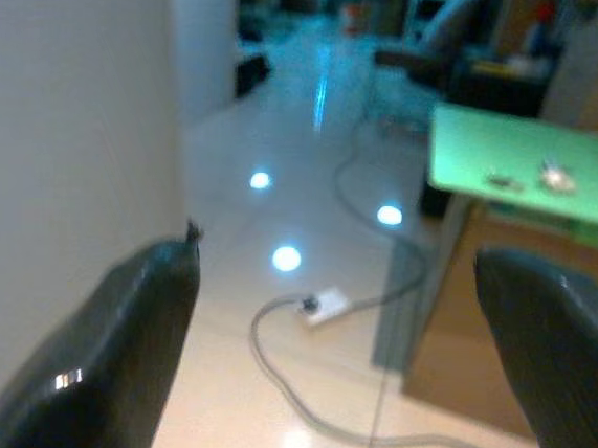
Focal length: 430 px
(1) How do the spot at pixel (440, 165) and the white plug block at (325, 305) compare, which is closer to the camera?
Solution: the spot at pixel (440, 165)
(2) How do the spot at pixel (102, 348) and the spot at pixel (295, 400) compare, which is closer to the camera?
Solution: the spot at pixel (102, 348)
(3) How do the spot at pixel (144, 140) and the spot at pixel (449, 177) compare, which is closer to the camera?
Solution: the spot at pixel (449, 177)
